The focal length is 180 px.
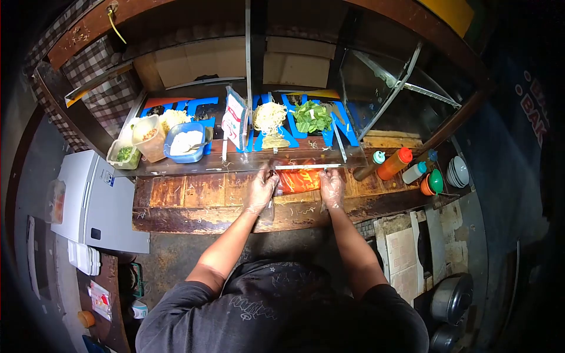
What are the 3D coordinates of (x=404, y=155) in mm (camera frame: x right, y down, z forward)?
(451, -68, 533)

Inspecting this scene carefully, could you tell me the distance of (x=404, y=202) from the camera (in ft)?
2.173

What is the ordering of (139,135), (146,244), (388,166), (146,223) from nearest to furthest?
(139,135) → (146,223) → (388,166) → (146,244)

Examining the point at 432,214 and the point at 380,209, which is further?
the point at 432,214

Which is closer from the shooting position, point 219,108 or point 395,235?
point 219,108

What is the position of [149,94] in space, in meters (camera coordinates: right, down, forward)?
(-0.572, -0.356, 0.608)

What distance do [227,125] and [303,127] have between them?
23.6 cm

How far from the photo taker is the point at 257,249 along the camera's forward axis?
1.345 metres

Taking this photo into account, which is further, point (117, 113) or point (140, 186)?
point (117, 113)

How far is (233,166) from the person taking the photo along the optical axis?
498mm

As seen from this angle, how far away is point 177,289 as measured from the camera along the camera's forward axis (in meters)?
0.250

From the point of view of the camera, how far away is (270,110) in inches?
21.63

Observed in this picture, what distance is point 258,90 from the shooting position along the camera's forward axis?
25.63 inches

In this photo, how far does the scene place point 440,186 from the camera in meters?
0.593

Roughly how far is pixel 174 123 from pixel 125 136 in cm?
21.0

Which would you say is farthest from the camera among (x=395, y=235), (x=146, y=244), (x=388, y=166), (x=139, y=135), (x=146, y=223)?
(x=146, y=244)

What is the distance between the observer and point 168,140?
46.8 centimetres

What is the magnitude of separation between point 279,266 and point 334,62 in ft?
2.485

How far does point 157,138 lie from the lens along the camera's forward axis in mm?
433

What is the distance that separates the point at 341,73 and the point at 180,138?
672 mm

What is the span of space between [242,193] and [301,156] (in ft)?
0.763

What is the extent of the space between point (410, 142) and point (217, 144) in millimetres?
768

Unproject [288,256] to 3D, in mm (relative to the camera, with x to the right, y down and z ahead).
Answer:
(85, 665, 1372)
